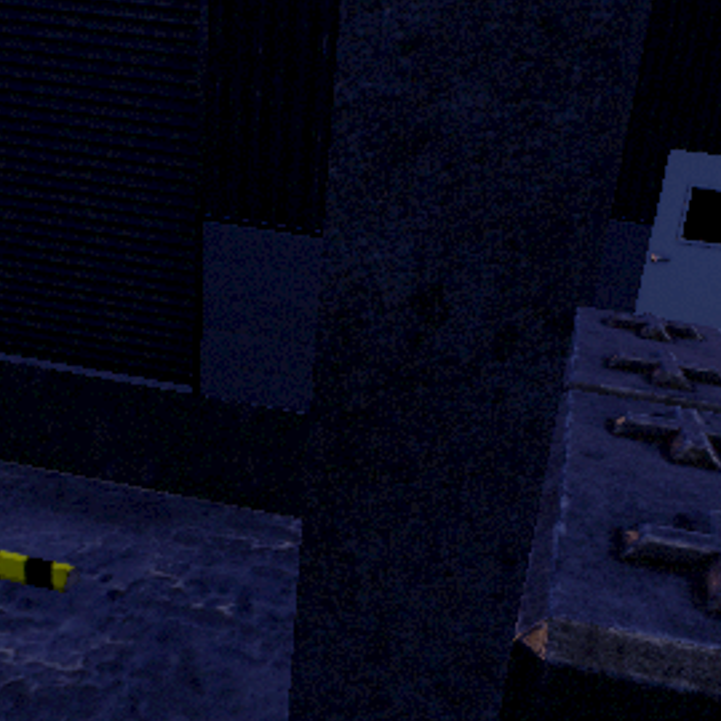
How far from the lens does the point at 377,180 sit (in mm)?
837

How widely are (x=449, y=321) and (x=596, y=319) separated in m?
4.37

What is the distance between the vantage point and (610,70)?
2.51 feet

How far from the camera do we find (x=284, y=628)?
6333mm

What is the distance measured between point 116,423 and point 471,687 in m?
7.42

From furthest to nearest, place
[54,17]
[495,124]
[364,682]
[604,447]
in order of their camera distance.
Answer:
[54,17] → [604,447] → [364,682] → [495,124]

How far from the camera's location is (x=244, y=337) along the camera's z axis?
24.5ft

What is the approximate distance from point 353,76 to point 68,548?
7.22 m

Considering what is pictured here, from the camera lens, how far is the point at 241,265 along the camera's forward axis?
24.0 feet

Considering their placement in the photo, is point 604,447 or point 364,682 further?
point 604,447

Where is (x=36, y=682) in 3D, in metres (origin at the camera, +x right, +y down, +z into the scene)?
(-2.07, 2.08, 5.37)

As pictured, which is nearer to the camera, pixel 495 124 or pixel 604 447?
pixel 495 124

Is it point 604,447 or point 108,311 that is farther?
point 108,311

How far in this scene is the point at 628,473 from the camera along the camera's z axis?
2609 millimetres

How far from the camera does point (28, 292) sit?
8.12m

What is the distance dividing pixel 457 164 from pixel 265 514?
801 centimetres

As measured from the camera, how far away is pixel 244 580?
706cm

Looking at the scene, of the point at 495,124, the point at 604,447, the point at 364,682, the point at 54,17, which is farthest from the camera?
the point at 54,17

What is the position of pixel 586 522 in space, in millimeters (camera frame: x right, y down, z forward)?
(611, 442, 2229)

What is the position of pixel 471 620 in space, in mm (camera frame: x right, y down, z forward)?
(125, 293, 917)

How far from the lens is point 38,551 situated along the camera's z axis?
723 centimetres

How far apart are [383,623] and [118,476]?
24.8 feet

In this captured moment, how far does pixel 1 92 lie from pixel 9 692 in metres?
4.99
